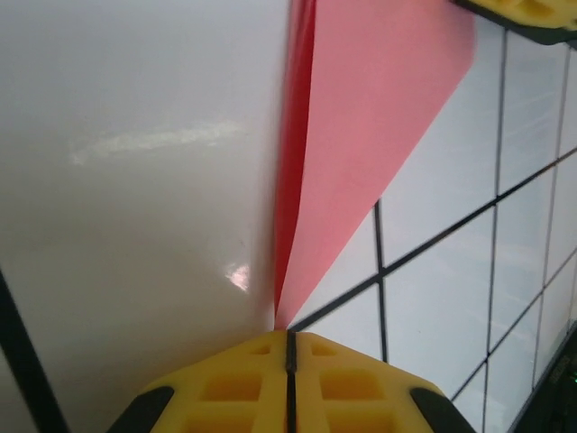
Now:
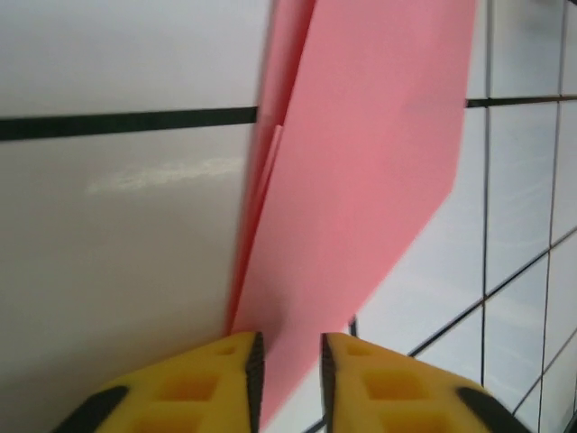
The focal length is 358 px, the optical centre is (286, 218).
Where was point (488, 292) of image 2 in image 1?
[500, 194]
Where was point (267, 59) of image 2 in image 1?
out of view
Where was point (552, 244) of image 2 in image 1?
[559, 156]
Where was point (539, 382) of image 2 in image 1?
[540, 296]
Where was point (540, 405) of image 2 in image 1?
[541, 318]
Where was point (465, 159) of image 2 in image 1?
[483, 46]
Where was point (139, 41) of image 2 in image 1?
out of view
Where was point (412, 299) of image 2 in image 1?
[433, 185]
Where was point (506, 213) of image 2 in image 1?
[519, 114]
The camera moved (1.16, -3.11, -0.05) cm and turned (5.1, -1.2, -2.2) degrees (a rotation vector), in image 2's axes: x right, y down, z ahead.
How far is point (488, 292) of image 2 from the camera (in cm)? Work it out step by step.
Match in image 1: (500, 194)
Lens distortion: small
With the camera's turn undone = (500, 194) rotated by (-5.1, 1.2, 2.2) degrees = (510, 234)
Disparity in y = 234 − 292 = -58 px
Pixels from centre = 234 − 218 = 16 px
Depth = (focal length × move down − pixels from centre × move ahead) ÷ disparity = (358 × (-3.11) − 16 × (-0.05)) ÷ (-58) = (-1113.38 − (-0.8)) ÷ (-58) = -1112.58 ÷ (-58) = 19.2 cm
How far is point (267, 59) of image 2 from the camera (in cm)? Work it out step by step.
Match in image 1: out of view, so can't triangulate
Estimated depth ≈ 9.1 cm
